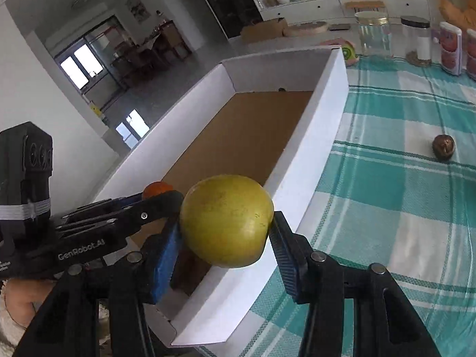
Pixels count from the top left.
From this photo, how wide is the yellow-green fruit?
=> 4.6 cm.
